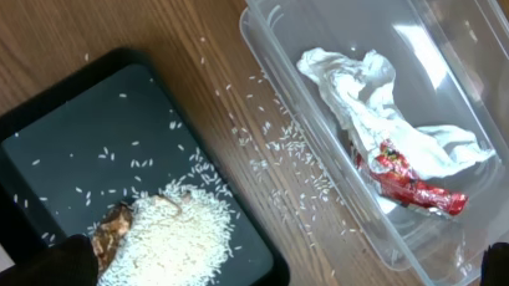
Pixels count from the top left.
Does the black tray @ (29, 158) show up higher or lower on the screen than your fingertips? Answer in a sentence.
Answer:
In the picture, the black tray @ (29, 158) appears higher than the fingertips.
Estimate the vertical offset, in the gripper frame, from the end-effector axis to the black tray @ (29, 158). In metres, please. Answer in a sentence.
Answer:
In the end effector's frame, the vertical correction needed to align with the black tray @ (29, 158) is 0.125 metres down.
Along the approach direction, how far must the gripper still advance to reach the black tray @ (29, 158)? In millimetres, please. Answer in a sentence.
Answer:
The approach-axis offset between the TCP and the black tray @ (29, 158) is 243 millimetres.
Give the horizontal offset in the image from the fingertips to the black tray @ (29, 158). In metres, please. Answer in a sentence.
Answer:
For the fingers to line up with the black tray @ (29, 158), the hand should shift 0.242 metres left.
